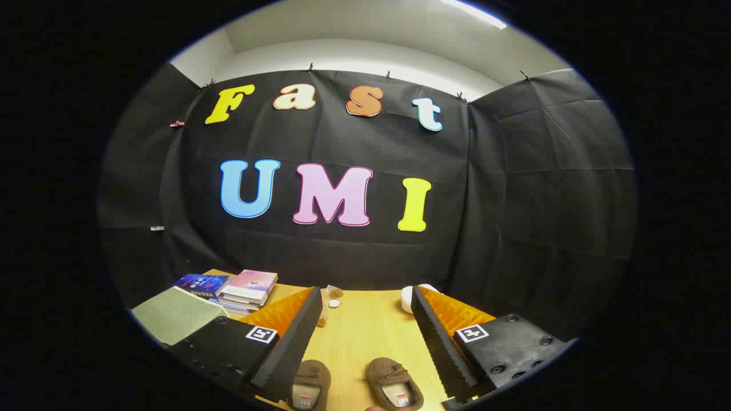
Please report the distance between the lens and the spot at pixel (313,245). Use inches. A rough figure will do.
33 in.

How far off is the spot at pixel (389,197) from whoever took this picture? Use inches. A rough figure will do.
35 in.

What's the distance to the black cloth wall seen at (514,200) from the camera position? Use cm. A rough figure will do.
72 cm.

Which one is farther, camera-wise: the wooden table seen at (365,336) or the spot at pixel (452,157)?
The spot at pixel (452,157).

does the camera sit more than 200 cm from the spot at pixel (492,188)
No.

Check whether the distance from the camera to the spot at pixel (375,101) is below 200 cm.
Yes.

